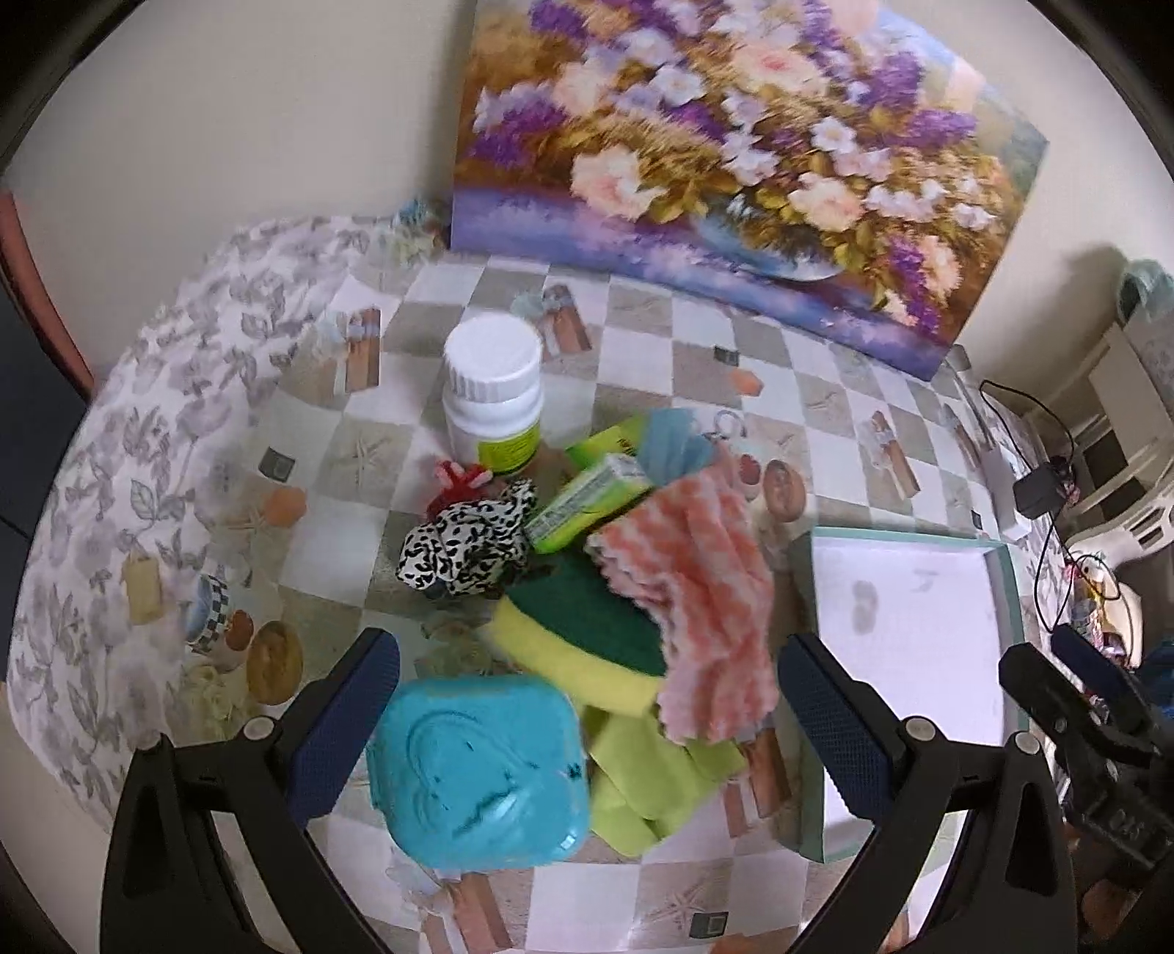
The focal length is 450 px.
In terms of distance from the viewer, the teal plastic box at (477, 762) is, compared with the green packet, closer.
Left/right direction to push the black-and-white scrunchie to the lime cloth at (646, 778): right.
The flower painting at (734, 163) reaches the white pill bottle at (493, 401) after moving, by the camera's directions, 7 inches to the left, 10 inches down and 3 inches back.
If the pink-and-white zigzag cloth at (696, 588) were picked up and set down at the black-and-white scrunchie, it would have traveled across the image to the left.
